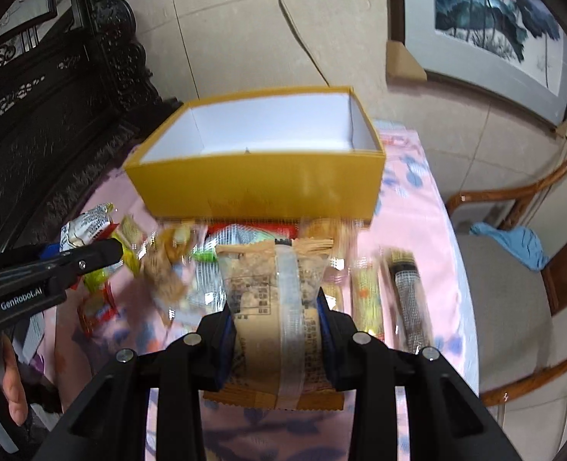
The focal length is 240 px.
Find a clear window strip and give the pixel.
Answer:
(281, 310)

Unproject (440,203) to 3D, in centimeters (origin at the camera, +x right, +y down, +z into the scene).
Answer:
(24.9, -4.4, 31.3)

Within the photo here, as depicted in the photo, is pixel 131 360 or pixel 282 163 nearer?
pixel 131 360

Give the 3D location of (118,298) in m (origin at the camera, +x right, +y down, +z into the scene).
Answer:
(-0.234, 0.095, 0.264)

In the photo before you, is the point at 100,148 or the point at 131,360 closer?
the point at 131,360

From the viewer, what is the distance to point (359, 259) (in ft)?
0.884

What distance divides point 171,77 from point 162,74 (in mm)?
32

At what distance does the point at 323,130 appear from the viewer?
42.2cm

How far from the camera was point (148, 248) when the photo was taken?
285 mm

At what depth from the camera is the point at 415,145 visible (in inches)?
16.34

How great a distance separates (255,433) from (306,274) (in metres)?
0.182

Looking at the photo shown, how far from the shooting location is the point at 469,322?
0.645 feet

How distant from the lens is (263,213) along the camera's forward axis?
0.293 meters

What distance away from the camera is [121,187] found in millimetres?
441

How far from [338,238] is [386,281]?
7.4 cm

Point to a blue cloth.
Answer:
[510, 244]

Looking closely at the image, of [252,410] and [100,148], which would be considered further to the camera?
[100,148]

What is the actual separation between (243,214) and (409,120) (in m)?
0.496

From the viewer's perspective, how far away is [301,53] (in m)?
0.415

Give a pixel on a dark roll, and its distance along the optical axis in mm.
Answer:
(410, 295), 204 mm
